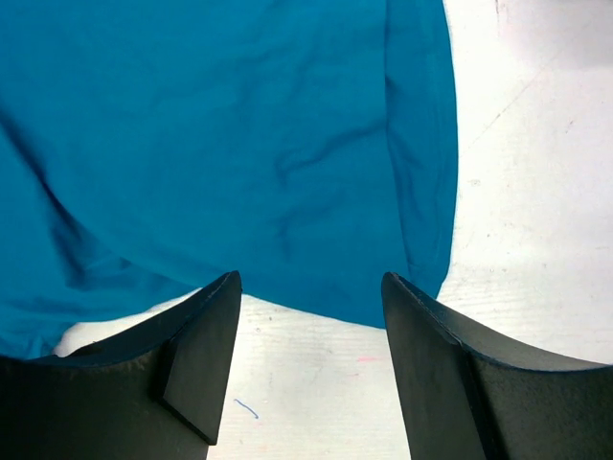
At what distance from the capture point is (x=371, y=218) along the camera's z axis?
0.277 m

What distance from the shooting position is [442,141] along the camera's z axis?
0.879ft

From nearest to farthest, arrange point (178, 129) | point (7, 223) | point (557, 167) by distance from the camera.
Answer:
1. point (557, 167)
2. point (178, 129)
3. point (7, 223)

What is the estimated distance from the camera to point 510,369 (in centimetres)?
5.3

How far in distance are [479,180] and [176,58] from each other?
248mm

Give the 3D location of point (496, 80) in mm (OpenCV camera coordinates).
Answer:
(129, -109, 263)

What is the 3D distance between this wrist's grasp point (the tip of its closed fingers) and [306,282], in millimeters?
137

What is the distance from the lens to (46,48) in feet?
1.012

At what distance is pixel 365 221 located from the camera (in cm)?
27.7

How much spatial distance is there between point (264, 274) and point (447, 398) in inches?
8.68

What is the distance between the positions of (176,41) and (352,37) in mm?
137

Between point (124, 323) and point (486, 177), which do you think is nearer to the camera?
point (486, 177)

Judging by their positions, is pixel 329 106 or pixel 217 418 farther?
pixel 329 106

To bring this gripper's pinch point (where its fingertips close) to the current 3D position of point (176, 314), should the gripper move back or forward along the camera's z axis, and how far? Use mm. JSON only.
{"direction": "back", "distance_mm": 51}

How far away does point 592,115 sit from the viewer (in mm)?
256

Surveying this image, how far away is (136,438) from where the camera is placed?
0.067 metres

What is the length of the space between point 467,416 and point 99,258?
1.034 feet

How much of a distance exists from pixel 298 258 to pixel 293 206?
0.128 feet

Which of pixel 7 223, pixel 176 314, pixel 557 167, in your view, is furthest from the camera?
pixel 7 223

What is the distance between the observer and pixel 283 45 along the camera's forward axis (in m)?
0.279

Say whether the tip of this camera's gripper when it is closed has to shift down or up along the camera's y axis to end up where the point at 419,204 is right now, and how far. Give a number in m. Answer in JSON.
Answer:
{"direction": "up", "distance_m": 0.041}

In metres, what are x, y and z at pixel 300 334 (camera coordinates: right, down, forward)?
(-0.011, 0.078, 0.295)

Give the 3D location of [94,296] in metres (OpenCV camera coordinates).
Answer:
(-0.181, 0.050, 0.307)

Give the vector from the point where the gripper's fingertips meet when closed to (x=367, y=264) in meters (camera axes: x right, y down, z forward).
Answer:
(0.041, 0.004, 0.130)

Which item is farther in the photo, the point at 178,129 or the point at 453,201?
the point at 178,129

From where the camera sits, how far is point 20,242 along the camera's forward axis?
1.041 feet

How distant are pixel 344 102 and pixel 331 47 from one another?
0.135 ft
